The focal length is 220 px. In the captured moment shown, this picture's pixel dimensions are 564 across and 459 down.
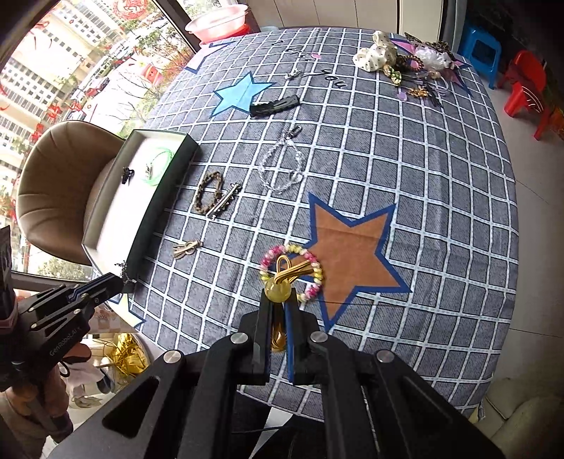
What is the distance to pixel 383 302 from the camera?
21.4 centimetres

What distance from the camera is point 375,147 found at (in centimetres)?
24.9

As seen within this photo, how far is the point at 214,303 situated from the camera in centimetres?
26.9

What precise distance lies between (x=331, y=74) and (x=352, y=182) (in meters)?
0.23

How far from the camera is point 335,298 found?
0.23 metres

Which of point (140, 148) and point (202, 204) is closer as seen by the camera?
point (202, 204)

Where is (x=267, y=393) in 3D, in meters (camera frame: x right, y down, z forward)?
(-0.011, 0.192, 0.226)

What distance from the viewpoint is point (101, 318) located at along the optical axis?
0.69 m

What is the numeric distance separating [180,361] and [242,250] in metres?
0.22

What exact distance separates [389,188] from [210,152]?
0.895 feet

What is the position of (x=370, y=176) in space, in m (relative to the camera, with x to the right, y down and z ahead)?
(0.118, -0.081, 0.245)

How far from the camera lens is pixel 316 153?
271 millimetres

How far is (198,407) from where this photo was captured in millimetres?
40

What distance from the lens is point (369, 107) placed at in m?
0.26

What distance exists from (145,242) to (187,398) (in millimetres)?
325

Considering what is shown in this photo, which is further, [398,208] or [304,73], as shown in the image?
[304,73]

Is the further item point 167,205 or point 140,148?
point 140,148
